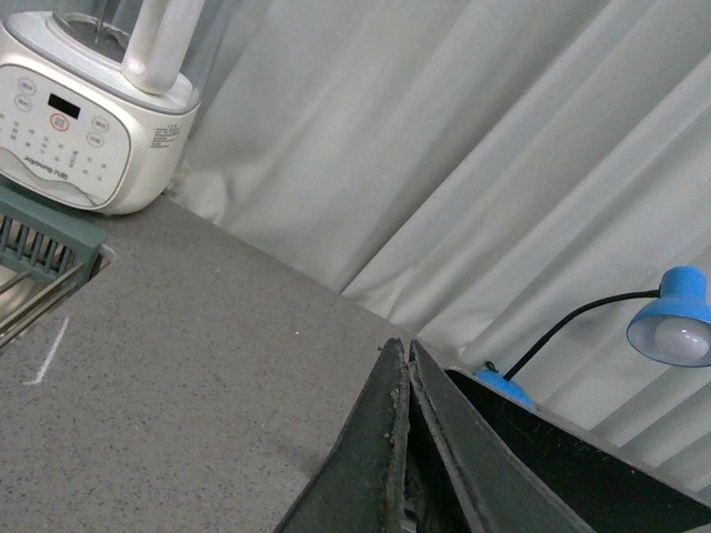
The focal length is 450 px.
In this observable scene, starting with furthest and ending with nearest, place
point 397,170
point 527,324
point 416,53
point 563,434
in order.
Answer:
point 527,324
point 397,170
point 416,53
point 563,434

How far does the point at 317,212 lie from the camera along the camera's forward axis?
26.87 inches

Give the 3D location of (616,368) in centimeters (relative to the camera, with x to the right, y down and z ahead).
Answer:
(48.2, 17.6, 81.2)

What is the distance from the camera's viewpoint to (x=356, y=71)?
23.75 inches

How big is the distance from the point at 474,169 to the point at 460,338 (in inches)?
11.74

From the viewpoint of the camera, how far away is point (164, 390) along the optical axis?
41.7 cm

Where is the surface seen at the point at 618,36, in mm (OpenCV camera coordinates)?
(337, -303, 562)

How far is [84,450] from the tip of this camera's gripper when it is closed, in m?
0.343

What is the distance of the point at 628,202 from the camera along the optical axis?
26.17 inches

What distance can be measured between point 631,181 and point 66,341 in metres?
0.742

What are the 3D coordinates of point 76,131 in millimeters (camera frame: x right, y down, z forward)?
(-299, -151, 470)

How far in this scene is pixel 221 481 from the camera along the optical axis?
1.248ft

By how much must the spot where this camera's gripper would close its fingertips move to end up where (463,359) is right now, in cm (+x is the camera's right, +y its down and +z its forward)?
(19.0, 14.1, 71.3)

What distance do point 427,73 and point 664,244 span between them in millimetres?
447

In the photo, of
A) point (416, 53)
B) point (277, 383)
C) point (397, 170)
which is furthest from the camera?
point (397, 170)

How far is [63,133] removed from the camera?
47.0 centimetres

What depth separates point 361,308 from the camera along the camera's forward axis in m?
0.756

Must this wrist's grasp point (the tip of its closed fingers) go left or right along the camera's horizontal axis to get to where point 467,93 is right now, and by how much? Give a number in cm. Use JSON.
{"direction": "right", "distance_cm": 14.1}

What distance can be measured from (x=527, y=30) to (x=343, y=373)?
1.669ft

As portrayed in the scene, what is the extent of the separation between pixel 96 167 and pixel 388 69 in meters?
0.384

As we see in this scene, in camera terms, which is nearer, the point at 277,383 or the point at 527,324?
the point at 277,383

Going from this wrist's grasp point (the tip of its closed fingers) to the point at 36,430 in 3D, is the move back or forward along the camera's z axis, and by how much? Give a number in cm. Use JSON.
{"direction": "forward", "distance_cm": 22.8}

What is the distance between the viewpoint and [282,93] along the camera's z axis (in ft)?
2.078

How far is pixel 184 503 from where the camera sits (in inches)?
13.73

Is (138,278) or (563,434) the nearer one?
(563,434)

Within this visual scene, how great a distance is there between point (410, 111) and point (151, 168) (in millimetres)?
344

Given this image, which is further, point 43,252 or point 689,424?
point 689,424
